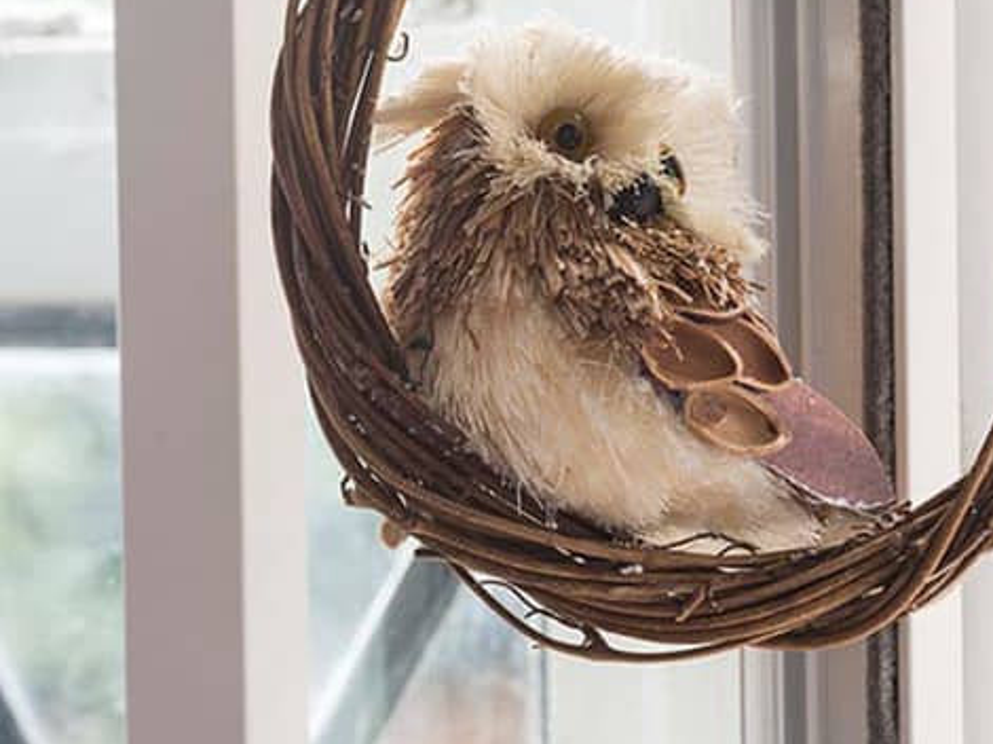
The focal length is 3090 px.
For the decorative owl ornament located at (609, 301), the width is 7.4 cm.
Based on the photo, the length of the decorative owl ornament located at (609, 301) is estimated at 11.4 cm.
The z-distance from the camera to the decorative owl ornament located at (609, 301) is 59.9 cm.
